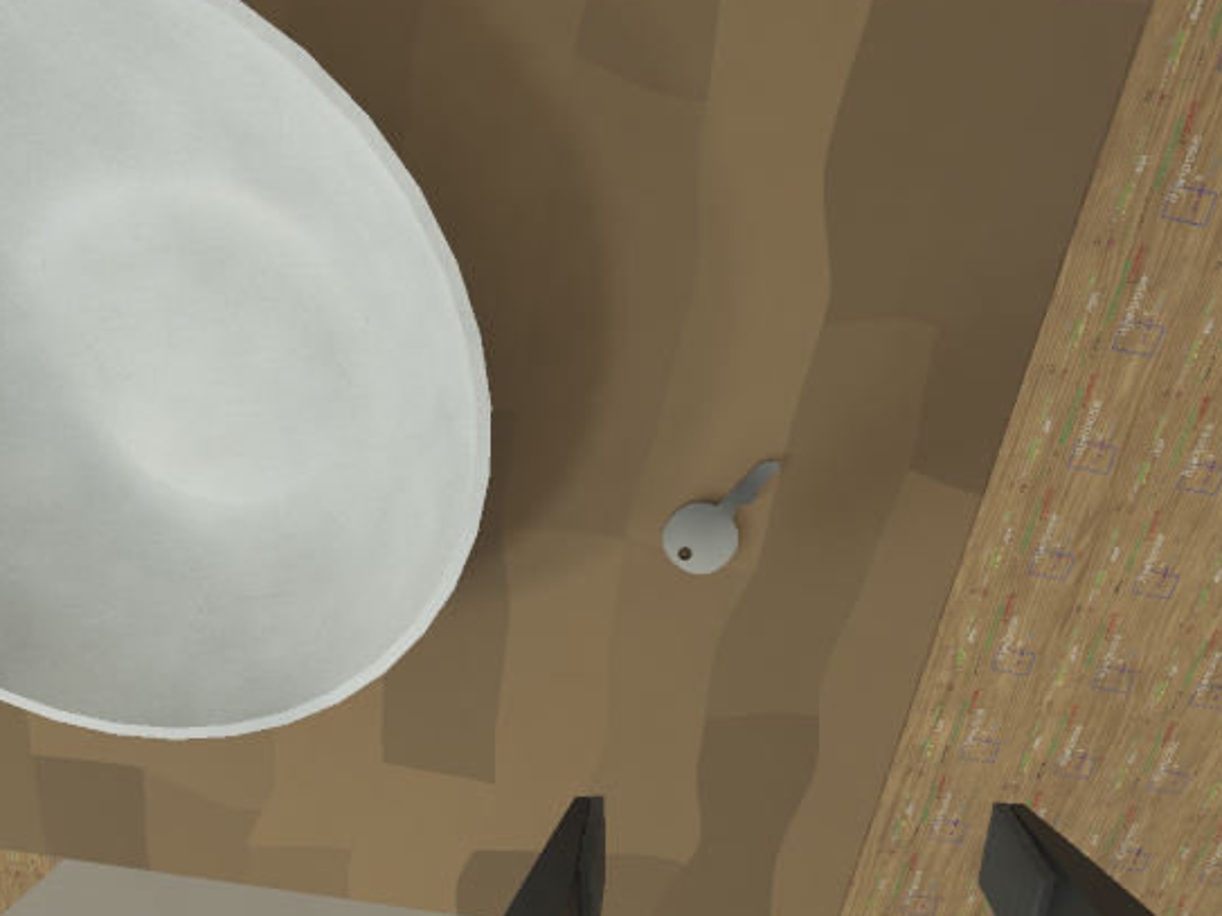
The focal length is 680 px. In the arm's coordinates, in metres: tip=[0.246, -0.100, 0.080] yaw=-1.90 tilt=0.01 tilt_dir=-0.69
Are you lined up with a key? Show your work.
Key: at (712, 523)
Going straight down, the gripper lands at: (746, 626)
Error right in the picture ~ -0.011 m
Error up in the picture ~ 0.032 m
Picture right, in the arm's axes = (cos(yaw), sin(yaw)) = (cos(-1.90), sin(-1.90)) = (-0.323, -0.946)
Picture up, in the arm's axes = (-sin(yaw), cos(yaw)) = (0.946, -0.323)
Move = error right * picture right + error up * picture up = -0.011 * (-0.323, -0.946) + 0.032 * (0.946, -0.323) = (0.034, 0.000) m
Target = tip + move = (0.246, -0.100) + (0.034, 0.000) = (0.280, -0.100) m
Distance to move = sqrt(0.034**2 + 0.000**2) = 0.034 m
Lined up (within 0.02 m)? 0.034 >= 0.02, so no
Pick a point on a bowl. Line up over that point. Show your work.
Bowl: at (194, 370)
Going straight down, the gripper lands at: (746, 626)
Error right in the picture ~ -0.143 m
Error up in the picture ~ 0.071 m
Picture right, in the arm's axes = (cos(yaw), sin(yaw)) = (cos(-1.90), sin(-1.90)) = (-0.323, -0.946)
Picture up, in the arm's axes = (-sin(yaw), cos(yaw)) = (0.946, -0.323)
Move = error right * picture right + error up * picture up = -0.143 * (-0.323, -0.946) + 0.071 * (0.946, -0.323) = (0.113, 0.112) m
Target = tip + move = (0.246, -0.100) + (0.113, 0.112) = (0.359, 0.012) m
Distance to move = sqrt(0.113**2 + 0.112**2) = 0.159 m
Lined up before moving (within 0.02 m)? 0.159 >= 0.02, so no
